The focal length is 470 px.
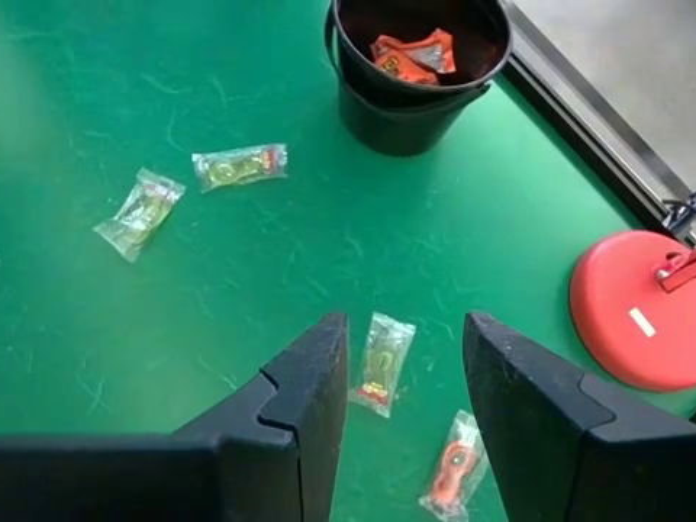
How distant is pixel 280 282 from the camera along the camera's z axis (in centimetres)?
39.4

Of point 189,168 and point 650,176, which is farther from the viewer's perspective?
point 650,176

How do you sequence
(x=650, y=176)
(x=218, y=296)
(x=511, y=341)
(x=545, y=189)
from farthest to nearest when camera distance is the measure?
(x=650, y=176)
(x=545, y=189)
(x=218, y=296)
(x=511, y=341)

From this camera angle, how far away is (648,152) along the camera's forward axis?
1595mm

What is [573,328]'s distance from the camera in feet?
1.35

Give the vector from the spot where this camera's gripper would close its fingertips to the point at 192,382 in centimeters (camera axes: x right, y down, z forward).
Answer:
(-13.2, 7.2, 24.9)

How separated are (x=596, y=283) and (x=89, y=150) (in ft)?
1.50

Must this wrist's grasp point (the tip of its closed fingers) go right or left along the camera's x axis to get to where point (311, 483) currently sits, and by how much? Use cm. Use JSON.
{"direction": "left", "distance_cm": 2.2}

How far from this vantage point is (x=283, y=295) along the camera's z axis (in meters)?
0.39

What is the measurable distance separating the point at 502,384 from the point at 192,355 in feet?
1.06

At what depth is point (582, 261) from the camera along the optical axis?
1.397 feet

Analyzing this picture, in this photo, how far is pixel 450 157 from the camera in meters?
0.46

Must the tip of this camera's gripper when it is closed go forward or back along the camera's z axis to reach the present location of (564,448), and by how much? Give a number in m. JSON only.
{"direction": "back", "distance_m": 0.047}

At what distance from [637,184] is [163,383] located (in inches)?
18.56

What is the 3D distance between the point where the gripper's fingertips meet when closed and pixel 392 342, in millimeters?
279

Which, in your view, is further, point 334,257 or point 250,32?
point 250,32

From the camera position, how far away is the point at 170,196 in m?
0.41

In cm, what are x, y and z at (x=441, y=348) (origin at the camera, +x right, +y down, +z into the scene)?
(7.8, 7.3, 38.9)

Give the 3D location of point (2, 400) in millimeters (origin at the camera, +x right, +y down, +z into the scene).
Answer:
(-240, 97, 339)

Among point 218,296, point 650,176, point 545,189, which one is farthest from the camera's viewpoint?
point 650,176

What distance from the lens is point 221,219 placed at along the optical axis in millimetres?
408

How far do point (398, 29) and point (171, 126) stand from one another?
0.23 metres

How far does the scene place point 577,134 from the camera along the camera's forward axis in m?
0.47

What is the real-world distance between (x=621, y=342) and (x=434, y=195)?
0.678ft

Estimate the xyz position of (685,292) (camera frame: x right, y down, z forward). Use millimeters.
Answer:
(302, 28, 403)

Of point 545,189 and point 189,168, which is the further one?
point 545,189

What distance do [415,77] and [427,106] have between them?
0.306ft
